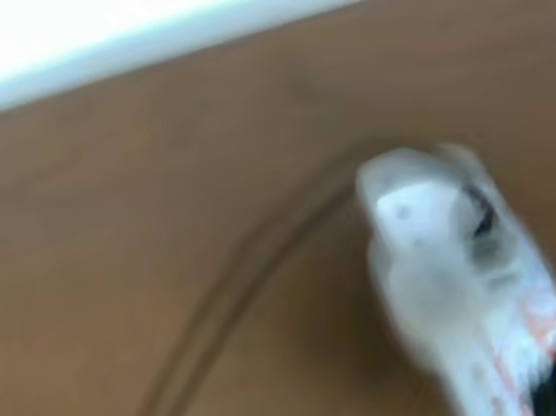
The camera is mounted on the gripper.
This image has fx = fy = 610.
What distance separates pixel (155, 327) from the camera? Use cm. Answer: Maybe 33.7 centimeters.
What distance separates pixel (551, 201) from the camera? Use cm. Answer: Maybe 34.3 centimeters.
What distance separates pixel (348, 110) from the camera? Use cm. Answer: Maybe 39.8 centimeters.
What distance separates pixel (19, 240) from the camera? Use cm. Answer: Maybe 38.2 centimeters.
What distance separates pixel (162, 188) from the camera? Use cm. Answer: Maybe 38.7 centimeters.
What distance separates pixel (52, 56) from the camera? Use cm. Answer: Maybe 47.0 centimeters.
